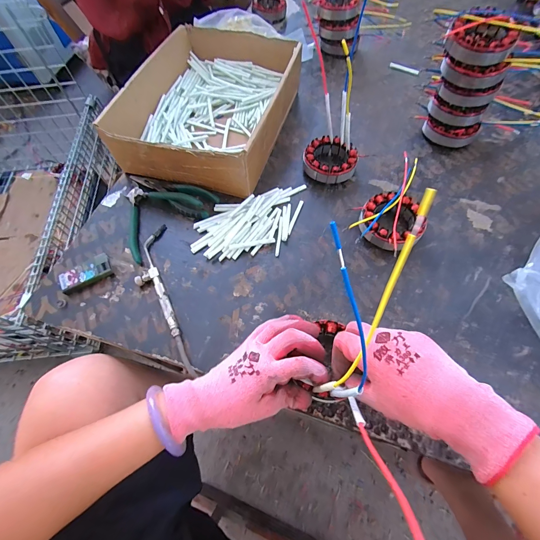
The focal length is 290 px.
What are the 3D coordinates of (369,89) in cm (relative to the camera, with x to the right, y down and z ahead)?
(20.5, -37.2, 59.6)

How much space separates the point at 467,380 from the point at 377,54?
0.718m

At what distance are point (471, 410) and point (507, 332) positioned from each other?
218mm

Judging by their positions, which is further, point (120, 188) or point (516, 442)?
point (120, 188)

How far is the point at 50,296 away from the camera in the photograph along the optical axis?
15.76 inches

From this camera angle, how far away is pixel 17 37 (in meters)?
0.796

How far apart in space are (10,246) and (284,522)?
1177 millimetres

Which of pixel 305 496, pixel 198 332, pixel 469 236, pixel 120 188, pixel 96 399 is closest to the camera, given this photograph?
pixel 96 399

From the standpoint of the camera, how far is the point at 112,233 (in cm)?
44.3

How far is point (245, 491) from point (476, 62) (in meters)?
0.986

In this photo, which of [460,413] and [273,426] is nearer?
[460,413]

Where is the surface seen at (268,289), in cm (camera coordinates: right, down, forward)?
(-0.2, 2.6, 39.2)

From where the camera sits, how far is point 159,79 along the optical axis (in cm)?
52.0

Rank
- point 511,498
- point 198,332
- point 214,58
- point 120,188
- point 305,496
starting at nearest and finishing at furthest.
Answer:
point 511,498
point 198,332
point 120,188
point 214,58
point 305,496

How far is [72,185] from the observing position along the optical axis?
813mm

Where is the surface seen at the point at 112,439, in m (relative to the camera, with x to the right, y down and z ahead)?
(-0.141, 0.152, 0.258)

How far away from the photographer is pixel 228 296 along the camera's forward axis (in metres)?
0.389

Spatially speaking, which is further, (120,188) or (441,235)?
(120,188)

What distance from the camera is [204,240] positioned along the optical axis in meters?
0.424

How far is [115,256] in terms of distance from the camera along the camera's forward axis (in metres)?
0.424

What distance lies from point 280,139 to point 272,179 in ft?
0.326

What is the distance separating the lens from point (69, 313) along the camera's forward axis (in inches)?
15.27

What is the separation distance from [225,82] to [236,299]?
45.4cm
